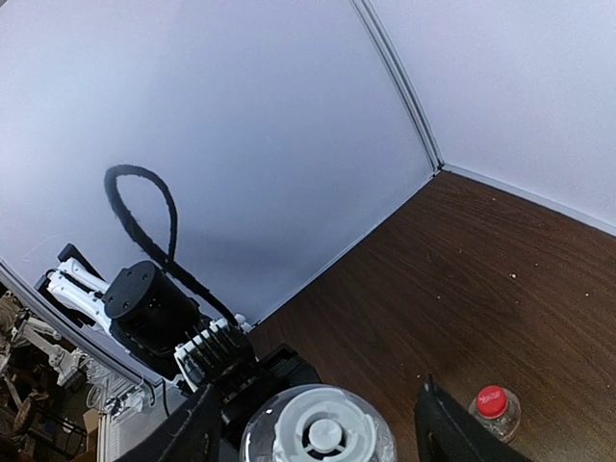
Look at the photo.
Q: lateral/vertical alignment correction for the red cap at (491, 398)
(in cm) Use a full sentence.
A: The planar move that aligns the end effector with the red cap at (491, 398) is 16.7 centimetres to the right and 16.0 centimetres down.
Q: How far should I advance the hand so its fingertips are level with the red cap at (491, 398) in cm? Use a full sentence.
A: In the gripper's forward direction, the gap from the tips to the red cap at (491, 398) measures 10.1 centimetres.
